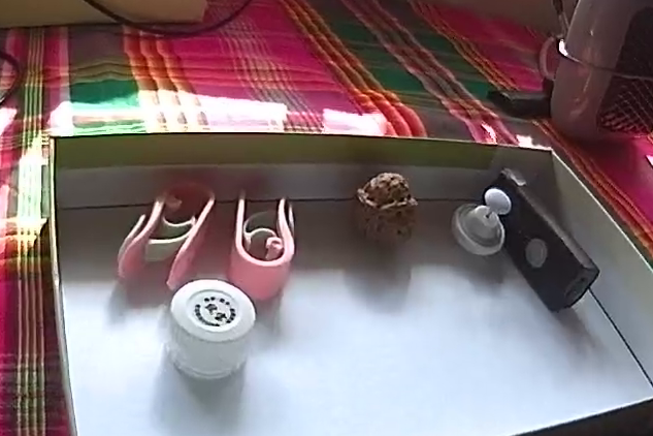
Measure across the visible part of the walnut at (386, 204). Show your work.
True size ~ 2.7 cm
Edge pixels: (384, 241), (388, 172)
Size in pixels = sqrt((388 - 384)**2 + (241 - 172)**2) = 69 px
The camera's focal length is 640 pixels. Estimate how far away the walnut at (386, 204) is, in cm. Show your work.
Depth = focal length * true size / size in pixels = 640 * 2.7 / 69 = 25.0 cm
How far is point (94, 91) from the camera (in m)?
0.313
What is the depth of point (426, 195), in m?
0.290
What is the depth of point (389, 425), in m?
0.203
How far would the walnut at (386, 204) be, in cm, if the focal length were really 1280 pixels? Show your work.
Depth = focal length * true size / size in pixels = 1280 * 2.7 / 69 = 50.1 cm
